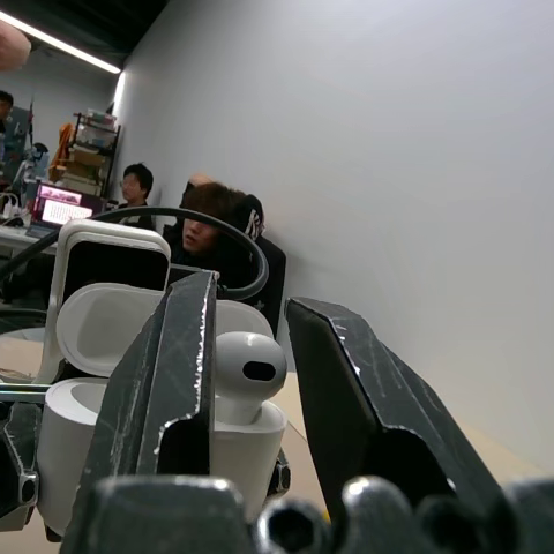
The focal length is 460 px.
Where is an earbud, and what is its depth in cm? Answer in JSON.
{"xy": [247, 372], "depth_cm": 11.6}
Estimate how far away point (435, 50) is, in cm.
101.3
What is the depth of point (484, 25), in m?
0.91
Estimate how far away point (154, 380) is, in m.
0.06
